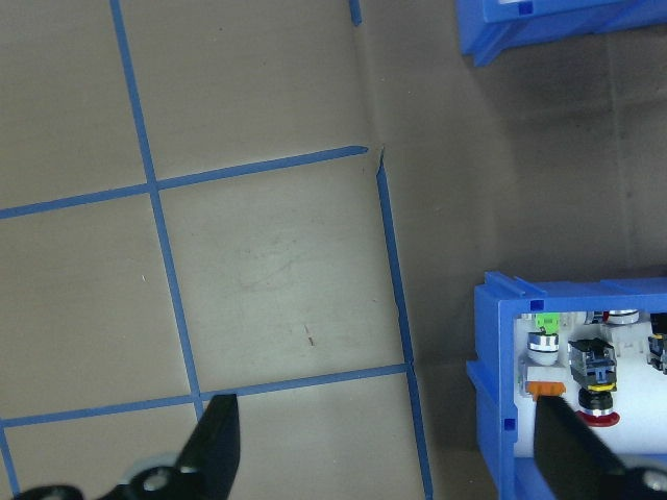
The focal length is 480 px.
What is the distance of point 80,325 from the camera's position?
1.779ft

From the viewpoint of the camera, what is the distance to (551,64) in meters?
0.476

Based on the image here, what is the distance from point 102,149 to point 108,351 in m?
0.224

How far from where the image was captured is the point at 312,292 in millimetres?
521

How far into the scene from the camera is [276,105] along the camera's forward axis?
0.498m

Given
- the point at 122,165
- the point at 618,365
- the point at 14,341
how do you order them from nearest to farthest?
the point at 618,365, the point at 122,165, the point at 14,341

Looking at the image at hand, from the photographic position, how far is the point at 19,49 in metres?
0.508

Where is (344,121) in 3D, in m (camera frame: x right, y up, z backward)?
(0.007, 0.133, -0.496)

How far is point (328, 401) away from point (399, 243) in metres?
0.193

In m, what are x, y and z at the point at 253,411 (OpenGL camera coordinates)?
(-0.095, -0.181, -0.542)

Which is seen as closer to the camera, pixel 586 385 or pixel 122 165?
pixel 586 385

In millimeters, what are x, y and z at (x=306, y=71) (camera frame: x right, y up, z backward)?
(-32, 183, -492)

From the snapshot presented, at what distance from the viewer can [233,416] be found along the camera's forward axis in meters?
0.135

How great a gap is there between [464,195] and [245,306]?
262 mm

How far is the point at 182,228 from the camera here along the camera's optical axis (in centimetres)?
52.1

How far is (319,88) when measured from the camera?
49.3 centimetres

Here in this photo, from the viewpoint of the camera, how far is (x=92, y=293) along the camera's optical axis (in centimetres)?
53.6

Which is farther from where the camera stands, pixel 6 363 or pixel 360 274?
pixel 6 363

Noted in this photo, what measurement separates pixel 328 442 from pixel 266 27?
17.67 inches

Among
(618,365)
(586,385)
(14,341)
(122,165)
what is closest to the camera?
(586,385)

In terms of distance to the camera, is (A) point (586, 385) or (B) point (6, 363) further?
(B) point (6, 363)

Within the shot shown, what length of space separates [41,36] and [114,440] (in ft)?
1.478

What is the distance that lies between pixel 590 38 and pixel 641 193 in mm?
162
